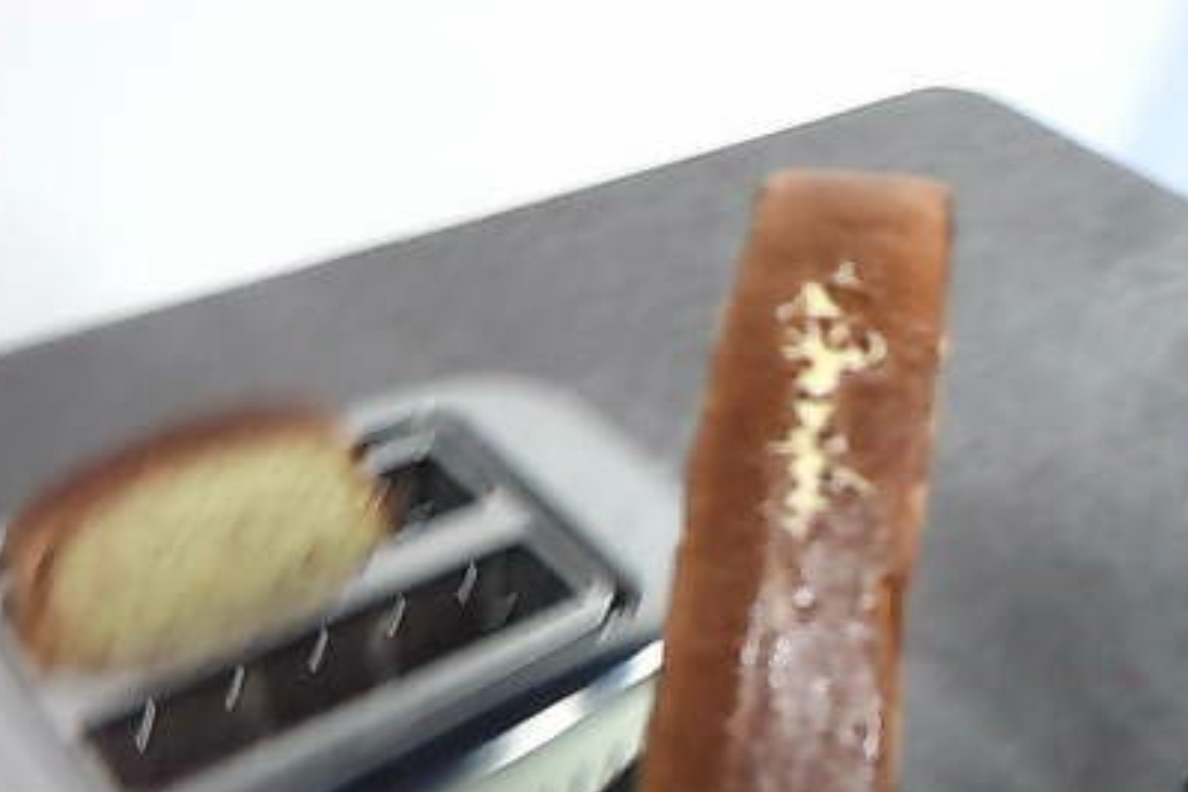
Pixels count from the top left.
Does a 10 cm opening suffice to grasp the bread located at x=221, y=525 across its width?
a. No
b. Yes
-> b
